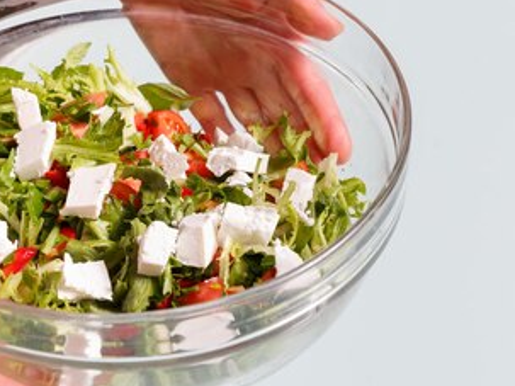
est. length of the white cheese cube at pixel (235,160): 2.8cm
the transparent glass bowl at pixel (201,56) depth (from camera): 114.0cm
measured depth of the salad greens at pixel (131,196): 102.6cm
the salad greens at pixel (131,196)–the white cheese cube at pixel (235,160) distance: 5.0cm
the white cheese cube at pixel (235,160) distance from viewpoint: 102.9cm
